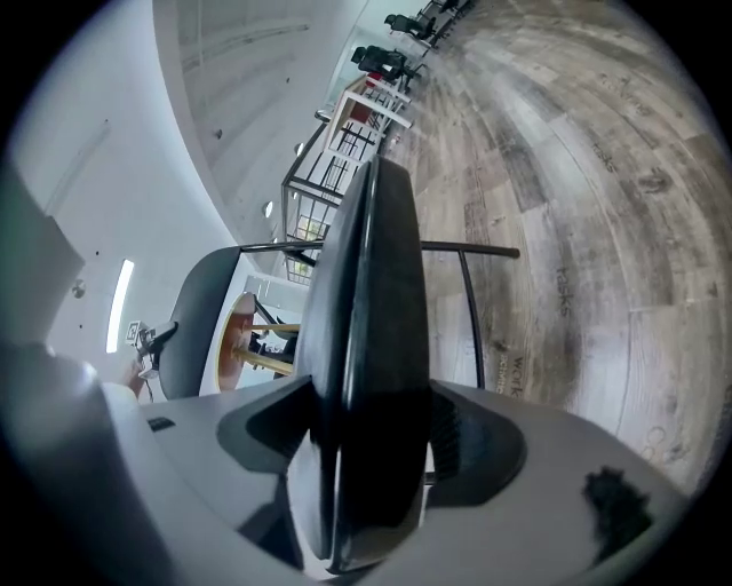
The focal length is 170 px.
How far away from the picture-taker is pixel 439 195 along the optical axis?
0.683 metres

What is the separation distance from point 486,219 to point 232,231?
421.0 cm

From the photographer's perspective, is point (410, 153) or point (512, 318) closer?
point (512, 318)

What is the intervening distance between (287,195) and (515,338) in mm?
2410

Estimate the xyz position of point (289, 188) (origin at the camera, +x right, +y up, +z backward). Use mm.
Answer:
(-913, 1218, -1679)

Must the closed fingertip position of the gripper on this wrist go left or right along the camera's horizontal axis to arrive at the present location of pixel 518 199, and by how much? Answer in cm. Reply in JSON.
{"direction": "right", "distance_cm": 41.5}

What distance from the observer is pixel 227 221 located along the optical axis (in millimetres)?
2591

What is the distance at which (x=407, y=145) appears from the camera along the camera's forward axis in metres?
1.204

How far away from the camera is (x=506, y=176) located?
38.5cm

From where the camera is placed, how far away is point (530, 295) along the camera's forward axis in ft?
0.983

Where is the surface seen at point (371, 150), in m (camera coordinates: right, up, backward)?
(0.021, 2.359, -2.328)

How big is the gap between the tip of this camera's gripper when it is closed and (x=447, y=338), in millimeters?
460

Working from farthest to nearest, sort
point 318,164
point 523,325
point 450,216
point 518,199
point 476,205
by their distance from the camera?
point 318,164, point 450,216, point 476,205, point 518,199, point 523,325

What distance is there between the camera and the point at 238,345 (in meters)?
0.761

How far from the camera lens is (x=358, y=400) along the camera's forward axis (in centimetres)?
8.2

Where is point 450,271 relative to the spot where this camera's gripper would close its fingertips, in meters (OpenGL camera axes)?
(0.277, 0.130, -0.438)

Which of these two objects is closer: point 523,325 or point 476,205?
point 523,325

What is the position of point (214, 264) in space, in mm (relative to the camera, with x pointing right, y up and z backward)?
(-423, 81, -370)

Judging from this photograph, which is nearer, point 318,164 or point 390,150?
point 390,150

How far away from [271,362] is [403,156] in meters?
1.784

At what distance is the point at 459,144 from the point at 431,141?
14.43 inches

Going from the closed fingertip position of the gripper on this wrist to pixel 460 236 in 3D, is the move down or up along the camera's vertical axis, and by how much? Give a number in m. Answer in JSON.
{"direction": "up", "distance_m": 0.253}

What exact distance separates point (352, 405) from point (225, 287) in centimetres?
46.3

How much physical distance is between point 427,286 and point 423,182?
2.065 ft

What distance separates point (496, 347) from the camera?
13.55 inches

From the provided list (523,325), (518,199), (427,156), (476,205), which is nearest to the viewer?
(523,325)

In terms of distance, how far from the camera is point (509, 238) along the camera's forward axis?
1.207 feet
